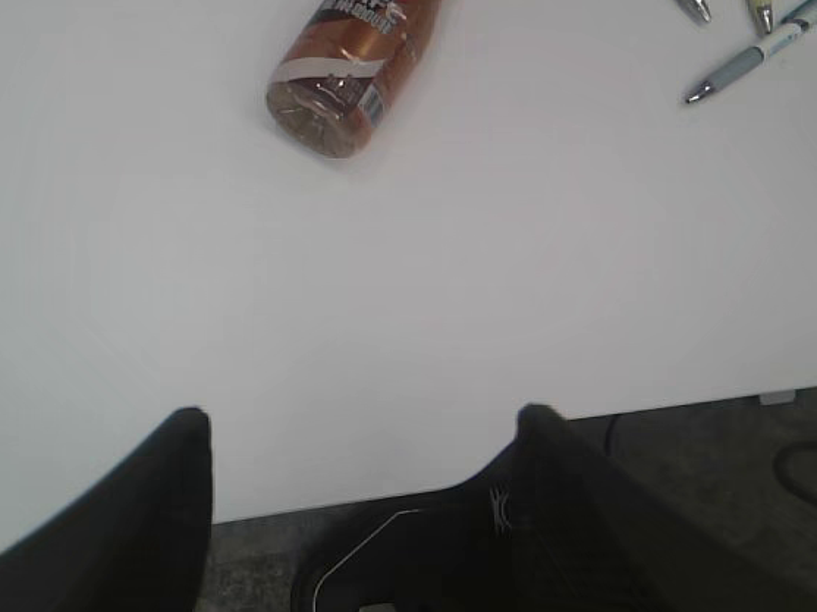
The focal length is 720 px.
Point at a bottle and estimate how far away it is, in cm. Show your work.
Position in the image: (342, 75)
Endpoints: (325, 1), (416, 62)
Apparent size = √((416 - 325)² + (62 - 1)²) = 110 px
Actual size ≈ 5.5 cm
Depth = focal length × actual size / apparent size = 720 × 5.5 / 110 = 36.0 cm
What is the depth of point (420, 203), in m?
0.391
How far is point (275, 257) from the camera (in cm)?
37.6
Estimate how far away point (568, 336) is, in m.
0.383
